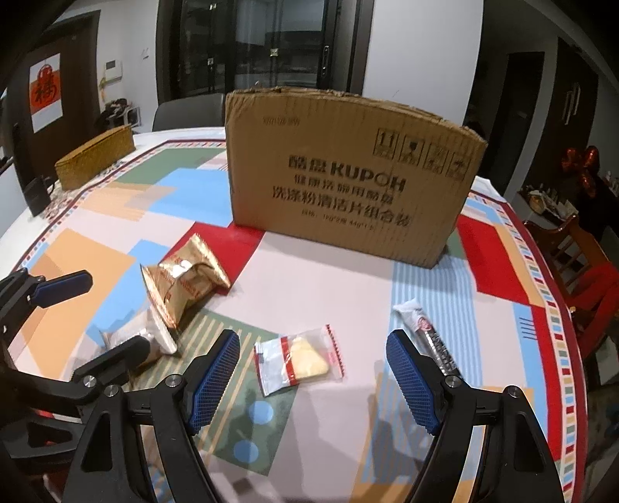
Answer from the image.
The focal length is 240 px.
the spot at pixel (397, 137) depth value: 6.2 inches
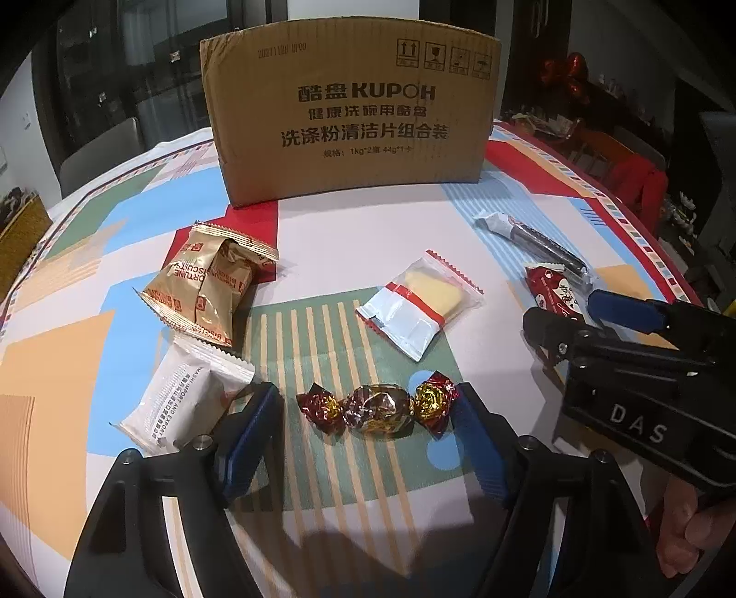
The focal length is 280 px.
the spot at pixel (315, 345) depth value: 5.4 inches
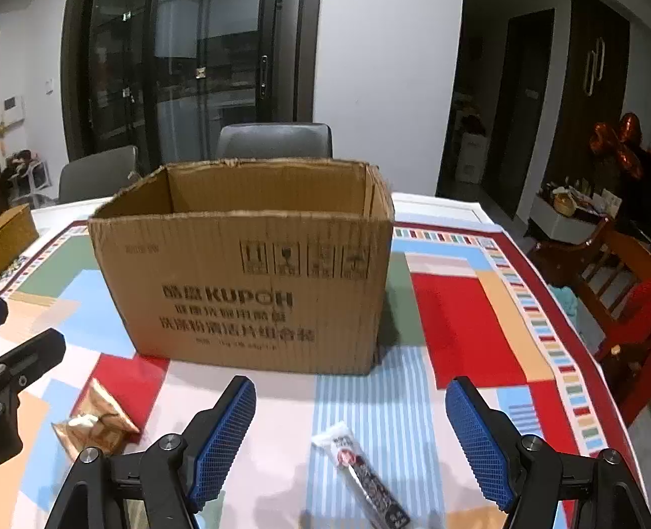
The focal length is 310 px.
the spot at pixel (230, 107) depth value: 53.1 inches
